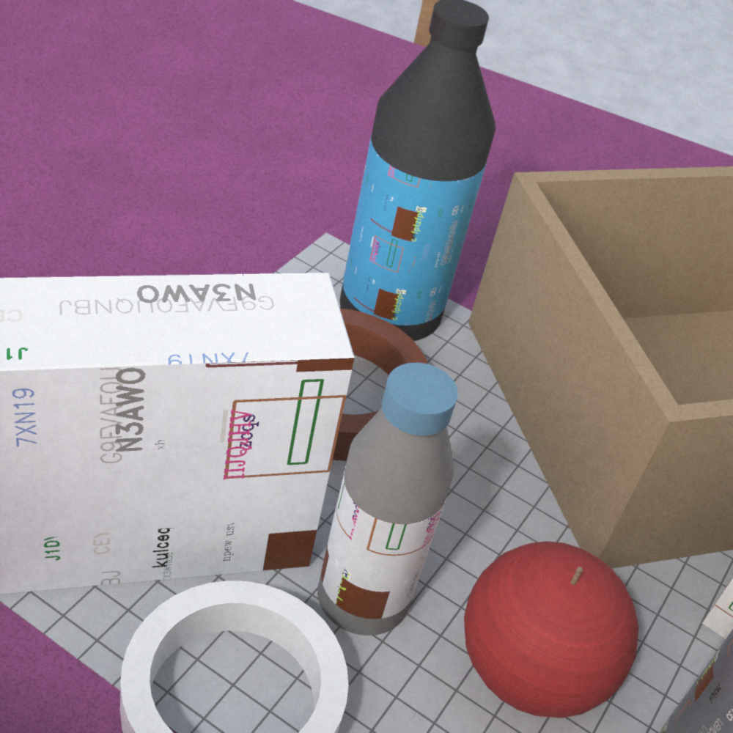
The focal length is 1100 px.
Question: the depth at the bottle at (422,177)? Roughly is fine. Say it as you would aloud.
Answer: sixty-one centimetres

Question: Quick check: how far is the point at (586,256) from the bottle at (422,177)? Roughly is fine. Say it as you would aloud.
Answer: fourteen centimetres

Question: Quick one: the point at (586,256) nearer the lens than the point at (135,122)? Answer yes or no.
Answer: yes

Question: How far from the camera would you say the point at (242,392) is? Roughly is fine. Say it as you would aloud.
Answer: forty-six centimetres

Question: What's the camera depth reading for the point at (534,640)? Roughly is fine. Say it as you would aloud.
Answer: forty-eight centimetres

Question: How far are the point at (577,424) and the point at (242,415) from each other? Roughly is fine. Say it as you would aloud.
Answer: twenty-one centimetres

Question: Give the depth of the point at (577,424) relative to the camera. Roughly is fine. Say it as you would aloud.
Answer: sixty centimetres

